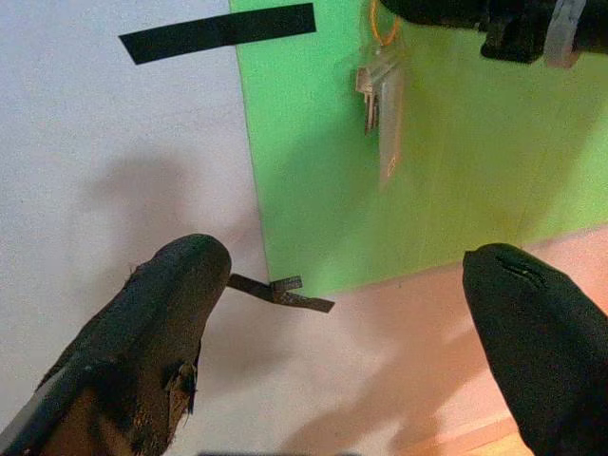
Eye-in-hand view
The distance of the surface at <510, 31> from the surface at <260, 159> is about seventeen centimetres.
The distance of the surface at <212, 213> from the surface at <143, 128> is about eight centimetres.
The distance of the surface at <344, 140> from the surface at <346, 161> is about two centimetres.
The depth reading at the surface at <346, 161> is thirty centimetres.
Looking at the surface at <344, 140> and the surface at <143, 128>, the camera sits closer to the surface at <143, 128>.
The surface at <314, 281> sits thirty-seven centimetres from the camera.
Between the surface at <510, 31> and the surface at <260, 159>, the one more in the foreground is the surface at <510, 31>.
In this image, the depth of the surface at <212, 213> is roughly thirty centimetres.
